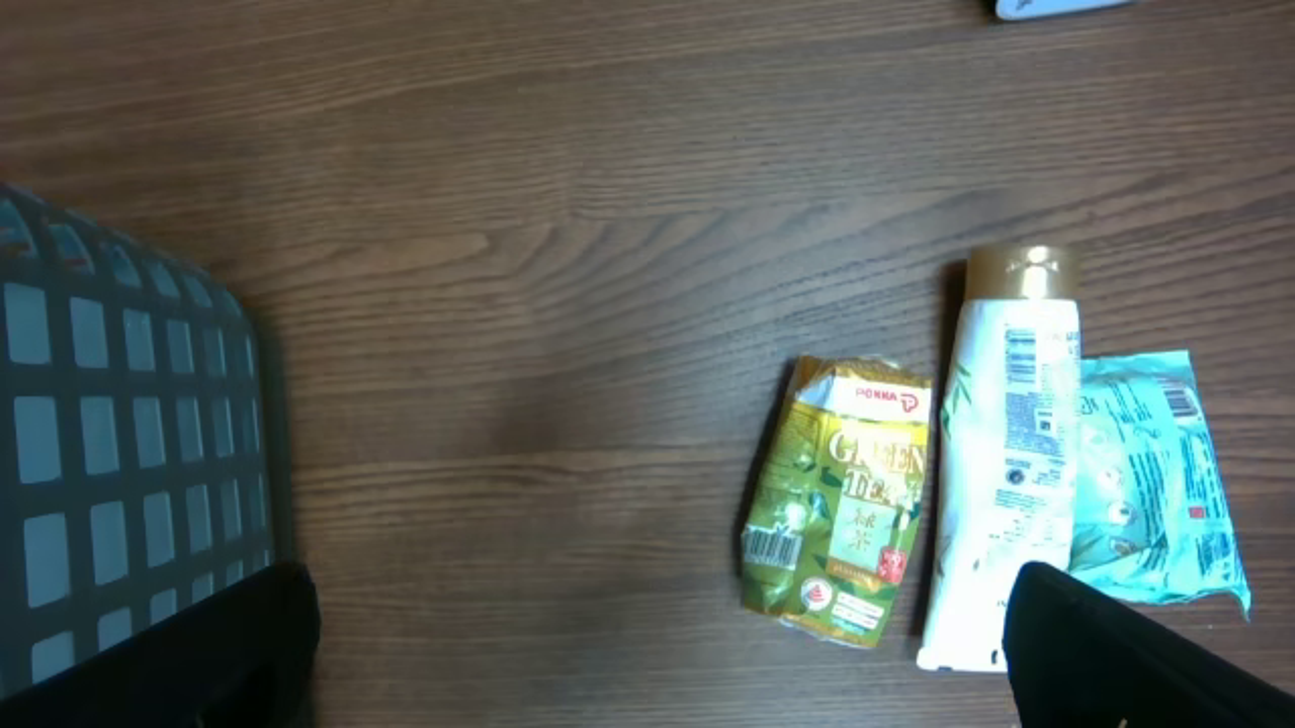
Query: Which vertical direction in the image is the white tube located at (1008, 415) from the green packet located at (830, 532)? Answer up or down.
Result: Up
Query: Does the green packet located at (830, 532) measure more than 0.1 meters in width?
Result: No
Query: hey, quick one: which side does the white tube located at (1008, 415) need to scoot toward to be centred horizontally in the picture?
Result: Left
